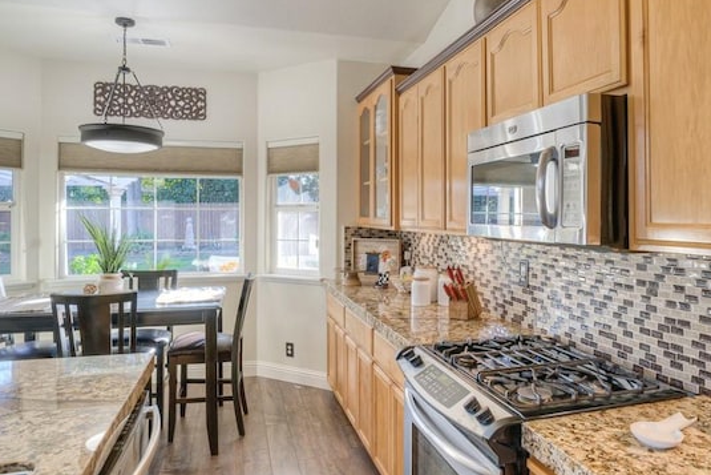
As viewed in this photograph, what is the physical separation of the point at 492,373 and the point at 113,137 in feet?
8.31

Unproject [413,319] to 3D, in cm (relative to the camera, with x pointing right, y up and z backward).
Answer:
(30, -42, -226)

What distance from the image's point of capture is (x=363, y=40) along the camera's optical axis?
11.6 feet

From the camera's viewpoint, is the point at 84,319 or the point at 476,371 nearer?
the point at 476,371

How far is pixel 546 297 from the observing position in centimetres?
198

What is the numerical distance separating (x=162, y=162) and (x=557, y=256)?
3473 mm

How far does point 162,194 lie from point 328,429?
2.62m

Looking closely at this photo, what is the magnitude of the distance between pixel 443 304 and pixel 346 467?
1108 mm

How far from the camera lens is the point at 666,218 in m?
1.16

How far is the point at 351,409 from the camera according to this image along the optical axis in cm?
286

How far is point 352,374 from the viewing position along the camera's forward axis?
2800 mm

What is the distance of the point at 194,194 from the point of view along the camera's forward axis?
4.19 meters

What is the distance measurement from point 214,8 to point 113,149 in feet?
3.85

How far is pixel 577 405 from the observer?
3.98 ft

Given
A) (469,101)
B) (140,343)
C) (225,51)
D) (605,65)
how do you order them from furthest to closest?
1. (225,51)
2. (140,343)
3. (469,101)
4. (605,65)

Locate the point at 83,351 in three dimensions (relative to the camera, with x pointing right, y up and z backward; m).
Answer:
(-1.51, -0.63, -2.38)

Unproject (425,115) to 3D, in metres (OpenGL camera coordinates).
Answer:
(0.41, 0.71, -2.62)

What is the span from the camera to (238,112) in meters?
4.19

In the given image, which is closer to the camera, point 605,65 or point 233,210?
point 605,65

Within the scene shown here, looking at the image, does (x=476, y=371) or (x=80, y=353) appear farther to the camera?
(x=80, y=353)

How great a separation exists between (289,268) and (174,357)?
1.50 m

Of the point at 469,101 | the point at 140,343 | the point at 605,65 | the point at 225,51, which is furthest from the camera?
the point at 225,51

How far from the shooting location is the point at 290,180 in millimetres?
4144
